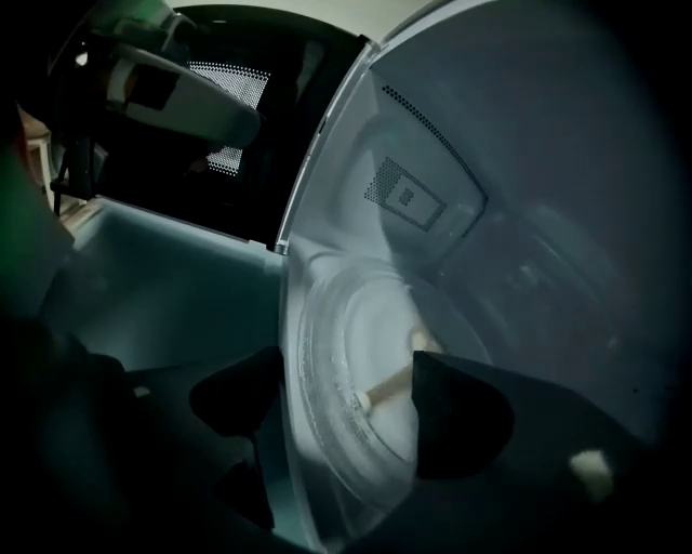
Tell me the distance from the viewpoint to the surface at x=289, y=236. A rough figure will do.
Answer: 182 millimeters
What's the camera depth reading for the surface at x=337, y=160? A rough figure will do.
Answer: 134 millimeters
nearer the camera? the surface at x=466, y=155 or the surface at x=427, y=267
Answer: the surface at x=466, y=155
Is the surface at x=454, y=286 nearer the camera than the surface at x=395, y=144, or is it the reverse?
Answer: the surface at x=395, y=144
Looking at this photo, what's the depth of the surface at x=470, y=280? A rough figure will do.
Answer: 228 millimeters
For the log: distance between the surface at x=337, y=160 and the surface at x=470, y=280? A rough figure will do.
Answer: 261 millimeters
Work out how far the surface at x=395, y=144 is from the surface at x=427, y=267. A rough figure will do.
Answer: 204 millimeters
